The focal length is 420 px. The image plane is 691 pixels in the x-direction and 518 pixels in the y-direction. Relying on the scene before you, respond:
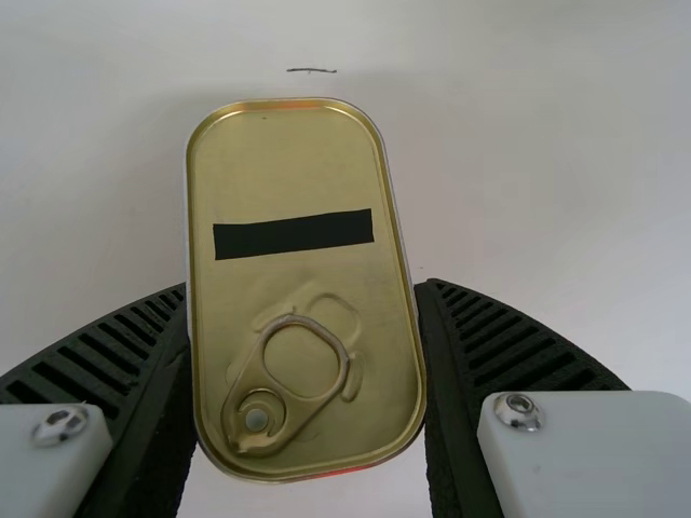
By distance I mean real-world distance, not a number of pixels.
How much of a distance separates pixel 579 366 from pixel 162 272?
154mm

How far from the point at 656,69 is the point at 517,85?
0.263 ft

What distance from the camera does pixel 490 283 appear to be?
19.5cm

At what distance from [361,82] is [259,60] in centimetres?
4.7

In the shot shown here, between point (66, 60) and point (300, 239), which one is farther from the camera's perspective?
point (66, 60)

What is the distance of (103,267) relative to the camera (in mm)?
172

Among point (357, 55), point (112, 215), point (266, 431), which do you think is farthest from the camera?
point (357, 55)

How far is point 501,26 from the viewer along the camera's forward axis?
0.209 meters

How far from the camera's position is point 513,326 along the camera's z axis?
9.7 centimetres

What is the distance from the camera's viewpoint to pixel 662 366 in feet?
0.664

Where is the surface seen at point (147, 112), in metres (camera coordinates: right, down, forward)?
(-0.086, -0.060, 0.181)

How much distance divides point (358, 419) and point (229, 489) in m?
0.100

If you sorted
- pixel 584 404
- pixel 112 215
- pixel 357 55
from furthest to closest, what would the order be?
pixel 357 55
pixel 112 215
pixel 584 404

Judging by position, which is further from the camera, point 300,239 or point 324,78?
point 324,78

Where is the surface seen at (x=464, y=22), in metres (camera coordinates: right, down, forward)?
(0.059, -0.114, 0.206)

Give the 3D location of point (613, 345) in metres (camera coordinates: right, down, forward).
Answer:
(0.129, 0.045, 0.200)

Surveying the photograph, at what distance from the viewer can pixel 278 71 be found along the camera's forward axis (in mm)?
191

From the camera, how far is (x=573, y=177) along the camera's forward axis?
0.207m

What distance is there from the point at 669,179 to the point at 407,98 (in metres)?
0.142

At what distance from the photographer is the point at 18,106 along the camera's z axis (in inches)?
6.85

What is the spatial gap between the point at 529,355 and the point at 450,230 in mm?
112

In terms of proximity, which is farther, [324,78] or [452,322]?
[324,78]

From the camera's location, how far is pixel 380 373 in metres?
0.104
